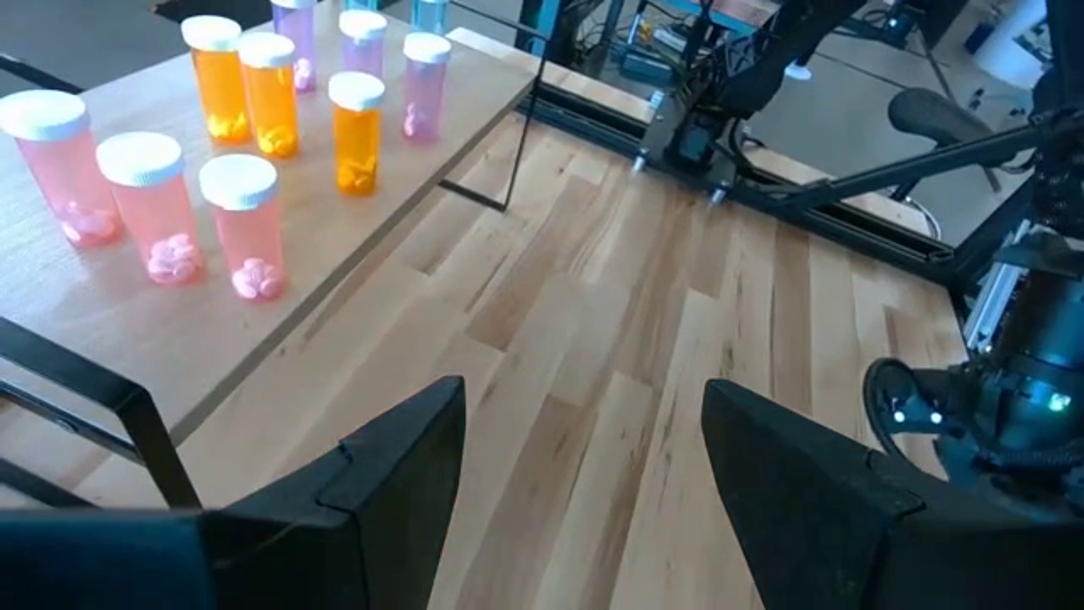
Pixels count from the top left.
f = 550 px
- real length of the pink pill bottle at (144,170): 6 cm
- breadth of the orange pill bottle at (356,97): 2 cm
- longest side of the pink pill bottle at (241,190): 6 cm
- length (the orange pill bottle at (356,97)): 6 cm
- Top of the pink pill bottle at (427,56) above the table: 21 cm
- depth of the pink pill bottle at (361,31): 32 cm
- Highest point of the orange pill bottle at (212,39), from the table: 21 cm
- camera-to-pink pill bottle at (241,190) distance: 20 cm
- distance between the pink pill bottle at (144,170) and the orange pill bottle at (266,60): 10 cm
